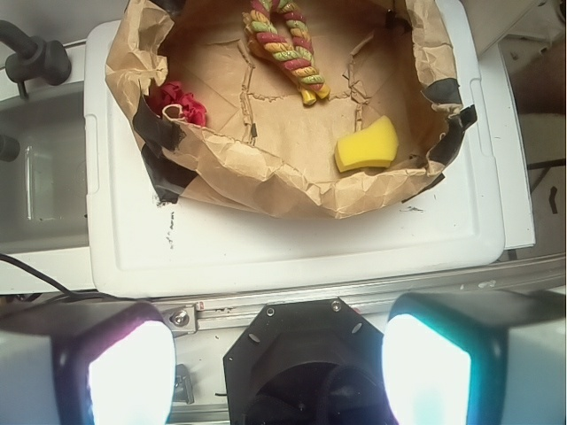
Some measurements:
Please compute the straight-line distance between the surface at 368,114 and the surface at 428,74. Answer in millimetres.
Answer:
111 mm.
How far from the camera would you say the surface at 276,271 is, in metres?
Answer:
0.286 m.
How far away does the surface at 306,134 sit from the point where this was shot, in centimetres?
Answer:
29.7 cm.
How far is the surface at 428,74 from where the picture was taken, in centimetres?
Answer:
18.5 cm.
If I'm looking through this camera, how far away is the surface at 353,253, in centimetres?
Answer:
28.7 cm.
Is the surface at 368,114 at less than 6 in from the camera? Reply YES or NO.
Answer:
NO.
